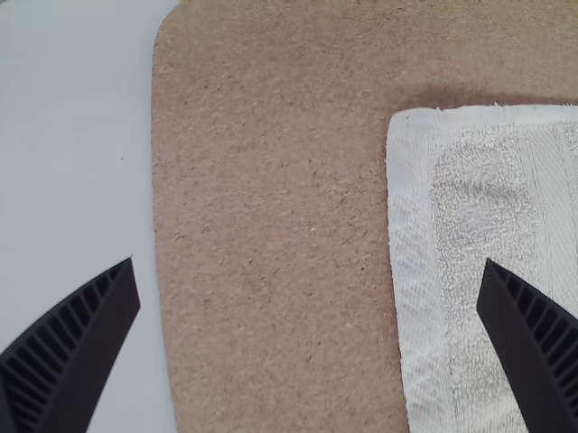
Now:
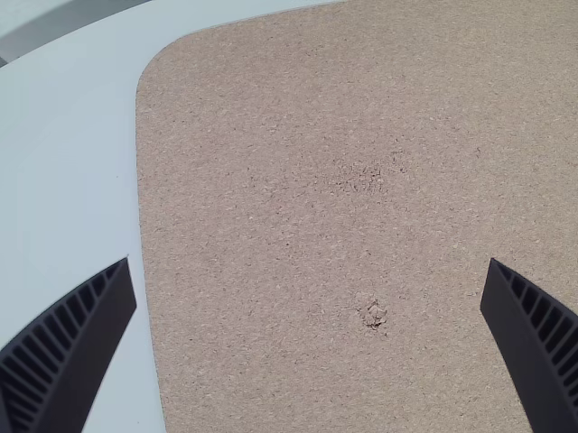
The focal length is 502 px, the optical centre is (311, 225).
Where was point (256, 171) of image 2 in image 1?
[322, 166]
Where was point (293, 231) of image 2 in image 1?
[370, 250]
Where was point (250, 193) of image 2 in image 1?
[313, 195]
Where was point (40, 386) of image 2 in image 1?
on the gripper
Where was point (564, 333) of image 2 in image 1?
on the gripper
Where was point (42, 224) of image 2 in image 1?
[21, 216]
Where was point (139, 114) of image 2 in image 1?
[156, 75]
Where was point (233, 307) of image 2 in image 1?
[285, 348]
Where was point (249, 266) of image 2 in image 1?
[309, 295]
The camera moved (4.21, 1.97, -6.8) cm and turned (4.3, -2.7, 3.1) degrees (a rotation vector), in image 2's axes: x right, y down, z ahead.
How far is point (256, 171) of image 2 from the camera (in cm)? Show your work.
Same point in image 1: (322, 166)
Lens distortion: small
Without the rotation = (322, 166) rotated by (-4.3, 2.7, -3.1) degrees = (343, 203)
Parallax in x = 343 − 256 = 87 px
Pixels from centre = 343 − 311 = 32 px
Depth = (focal length × move right − pixels from centre × move ahead) / parallax = (502 × 4.21 − 32 × (-6.8)) / 87 = (2113.42 − (-217.6)) / 87 = 2331.02 / 87 = 26.8 cm
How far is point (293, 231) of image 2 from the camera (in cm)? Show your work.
Same point in image 1: (370, 250)
Lens distortion: small
Without the rotation = (370, 250) rotated by (-4.3, 2.7, -3.1) degrees = (397, 284)
Parallax in x = 397 − 293 = 104 px
Pixels from centre = 397 − 311 = 86 px
Depth = (focal length × move right − pixels from centre × move ahead) / parallax = (502 × 4.21 − 86 × (-6.8)) / 104 = (2113.42 − (-584.8)) / 104 = 2698.22 / 104 = 25.9 cm
